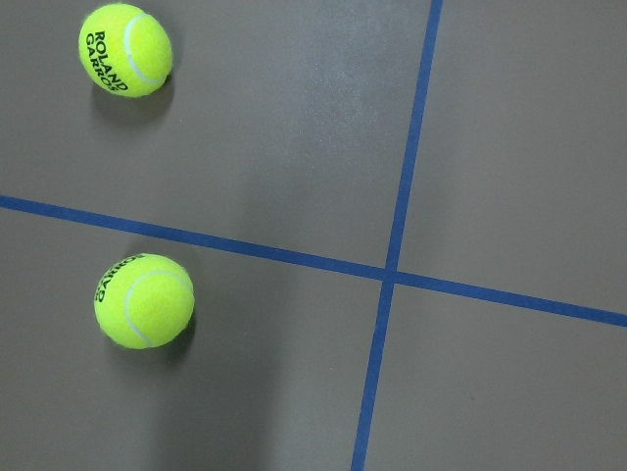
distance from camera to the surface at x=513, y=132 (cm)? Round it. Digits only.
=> 39
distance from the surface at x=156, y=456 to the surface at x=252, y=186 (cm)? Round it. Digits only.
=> 23
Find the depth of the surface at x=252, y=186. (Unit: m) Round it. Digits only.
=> 0.38
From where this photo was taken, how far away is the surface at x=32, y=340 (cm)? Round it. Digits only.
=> 36
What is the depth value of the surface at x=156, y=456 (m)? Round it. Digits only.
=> 0.35
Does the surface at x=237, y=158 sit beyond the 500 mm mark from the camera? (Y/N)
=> N
